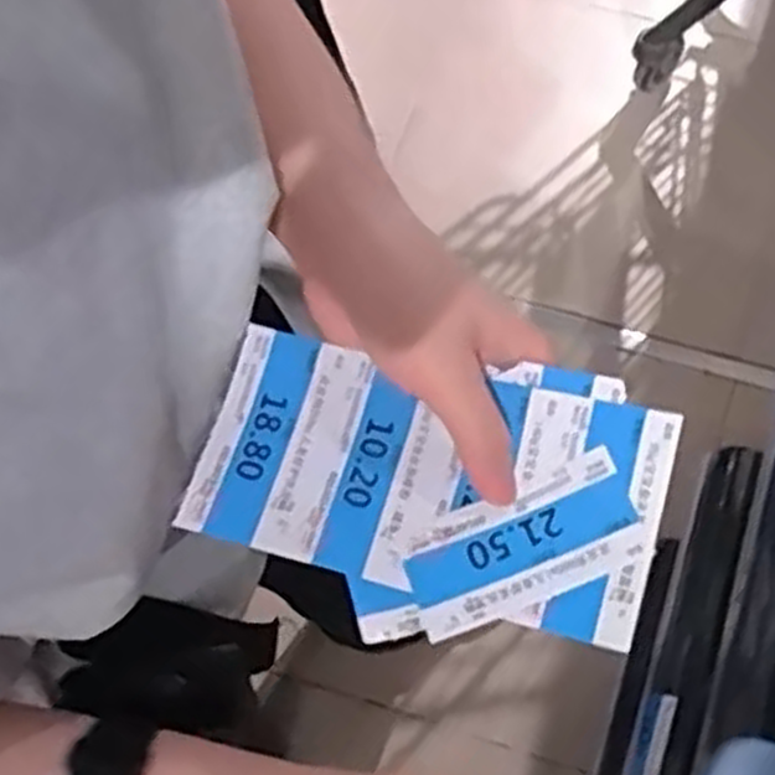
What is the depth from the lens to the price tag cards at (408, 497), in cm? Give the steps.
Opposite edges: (194, 467), (658, 530)
Physical span parallel to the image plane ~ 16.1 cm
Span in pixels = sqrt((658 - 194)**2 + (530 - 467)**2) = 468 px
Focal length ~ 990 px
Distance = focal length * physical span / span in pixels = 990 * 16.1 / 468 = 34.1 cm
